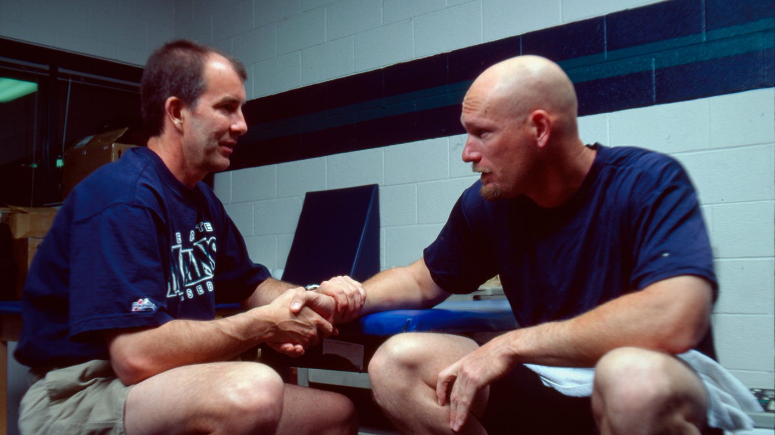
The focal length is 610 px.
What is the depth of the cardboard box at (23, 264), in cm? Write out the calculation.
Edges: (38, 237), (16, 298)
Actual span ≈ 30.2 cm
Span in the image = sqrt((38 - 16)^2 + (298 - 237)^2) = 65 px
Distance from the camera = focal length * actual span / span in the image = 610 * 30.2 / 65 = 283.4 cm
